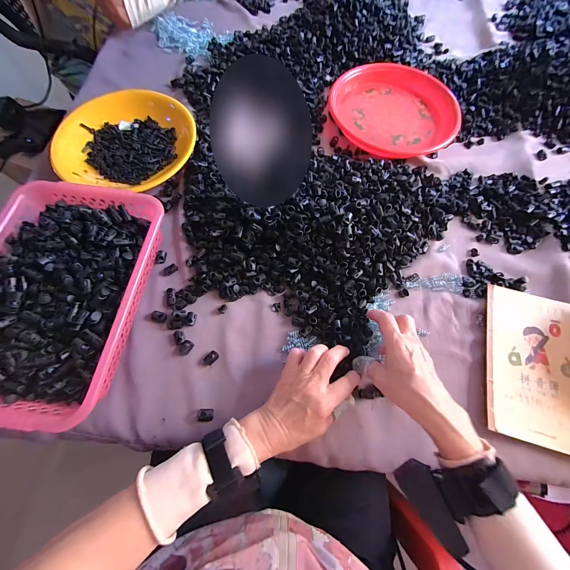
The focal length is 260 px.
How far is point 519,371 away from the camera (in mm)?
374

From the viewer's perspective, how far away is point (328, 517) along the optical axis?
1.298 feet

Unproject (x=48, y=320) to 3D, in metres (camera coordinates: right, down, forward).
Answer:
(-0.284, 0.043, 0.321)

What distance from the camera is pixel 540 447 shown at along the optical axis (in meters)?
0.347

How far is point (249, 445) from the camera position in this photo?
28.3 cm

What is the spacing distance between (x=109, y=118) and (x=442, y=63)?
2.397 ft

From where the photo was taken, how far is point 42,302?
32.9 centimetres

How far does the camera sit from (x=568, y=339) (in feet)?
1.262

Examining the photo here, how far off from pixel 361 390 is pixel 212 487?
0.209 m

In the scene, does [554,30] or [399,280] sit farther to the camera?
[554,30]

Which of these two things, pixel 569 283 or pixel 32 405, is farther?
pixel 569 283

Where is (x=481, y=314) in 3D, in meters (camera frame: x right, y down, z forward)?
(0.302, 0.046, 0.407)

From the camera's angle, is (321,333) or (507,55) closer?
(321,333)

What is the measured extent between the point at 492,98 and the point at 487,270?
0.406 metres

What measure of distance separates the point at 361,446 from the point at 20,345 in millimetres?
431

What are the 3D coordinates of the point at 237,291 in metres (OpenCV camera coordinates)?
(-0.072, 0.010, 0.403)

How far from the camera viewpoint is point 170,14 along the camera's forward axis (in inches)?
25.61

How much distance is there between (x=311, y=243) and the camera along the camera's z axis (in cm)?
39.6

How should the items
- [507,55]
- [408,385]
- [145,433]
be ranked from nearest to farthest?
1. [408,385]
2. [145,433]
3. [507,55]

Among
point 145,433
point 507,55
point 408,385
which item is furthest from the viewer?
point 507,55

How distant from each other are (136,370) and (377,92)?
693 mm

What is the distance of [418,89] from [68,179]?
70.1cm

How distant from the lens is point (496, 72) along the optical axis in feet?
1.858
